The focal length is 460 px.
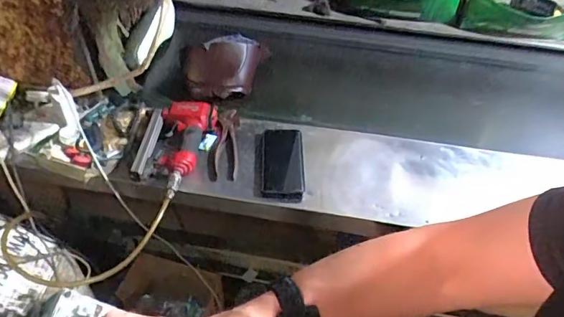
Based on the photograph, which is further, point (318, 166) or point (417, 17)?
point (417, 17)

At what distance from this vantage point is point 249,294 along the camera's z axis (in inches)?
55.11

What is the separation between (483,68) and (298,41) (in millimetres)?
419

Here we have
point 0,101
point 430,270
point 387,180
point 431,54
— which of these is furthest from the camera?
point 431,54

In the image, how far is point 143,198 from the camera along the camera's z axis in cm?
86.6

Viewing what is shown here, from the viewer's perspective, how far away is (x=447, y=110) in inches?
42.28

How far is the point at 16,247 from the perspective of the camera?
2.812 feet

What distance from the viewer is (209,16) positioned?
3.737ft

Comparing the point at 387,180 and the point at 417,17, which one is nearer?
the point at 387,180

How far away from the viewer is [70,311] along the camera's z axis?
0.66 metres

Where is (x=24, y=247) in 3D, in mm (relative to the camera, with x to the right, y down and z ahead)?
(-484, 168, 866)

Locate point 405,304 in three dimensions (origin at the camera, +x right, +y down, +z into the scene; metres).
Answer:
(0.108, 0.128, 0.402)

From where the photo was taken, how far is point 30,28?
0.87m

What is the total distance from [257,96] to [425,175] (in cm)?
38.9

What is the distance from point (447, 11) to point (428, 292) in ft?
2.69

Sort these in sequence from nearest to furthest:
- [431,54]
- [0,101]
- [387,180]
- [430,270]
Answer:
[430,270]
[387,180]
[0,101]
[431,54]

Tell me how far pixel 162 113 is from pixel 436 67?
1.993 feet

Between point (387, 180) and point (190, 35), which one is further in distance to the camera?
point (190, 35)

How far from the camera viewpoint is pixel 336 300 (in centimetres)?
40.9

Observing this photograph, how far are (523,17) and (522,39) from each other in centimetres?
4.8

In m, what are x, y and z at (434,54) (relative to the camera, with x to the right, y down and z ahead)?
(0.343, -0.235, 1.036)

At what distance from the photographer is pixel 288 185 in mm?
817

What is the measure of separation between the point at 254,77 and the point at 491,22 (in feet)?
1.77
